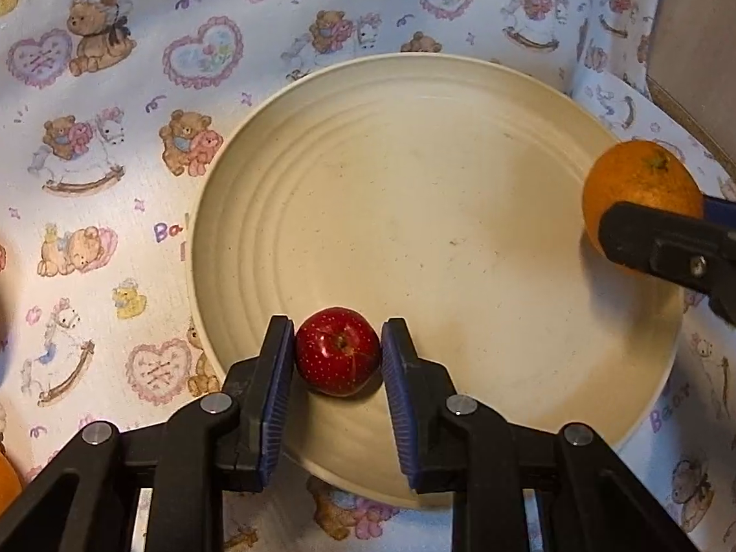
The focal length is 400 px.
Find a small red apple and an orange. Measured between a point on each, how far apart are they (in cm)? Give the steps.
Small red apple: at (337, 361), depth ~ 11.0 cm
Orange: at (640, 189), depth ~ 9.6 cm
Difference in the image plane ~ 10.7 cm
Depth difference = 11.0 - 9.6 = 1.4 cm
Total distance = sqrt(difference in the image plane**2 + depth difference**2) = sqrt(10.7**2 + 1.4**2) = 10.8 cm
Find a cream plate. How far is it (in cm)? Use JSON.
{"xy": [433, 183], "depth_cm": 16.7}
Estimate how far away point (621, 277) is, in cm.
13.3
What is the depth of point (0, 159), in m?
0.131
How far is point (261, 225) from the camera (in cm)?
15.7
